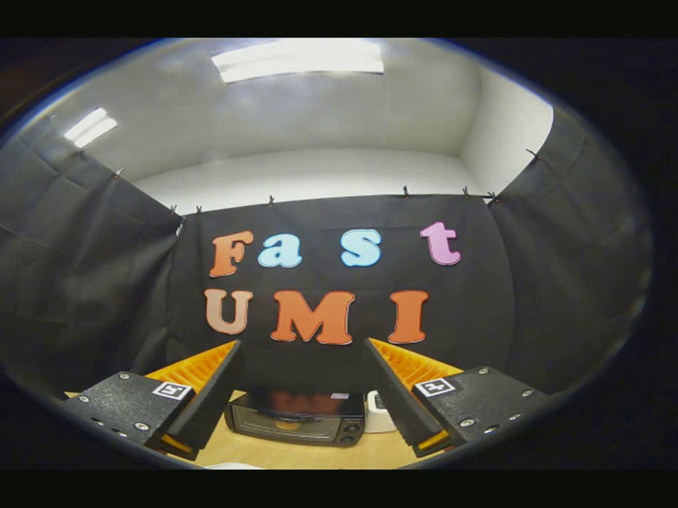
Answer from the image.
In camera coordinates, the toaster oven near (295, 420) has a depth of 47.1 cm.
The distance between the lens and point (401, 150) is 245.2 cm.
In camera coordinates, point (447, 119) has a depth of 197.7 cm.
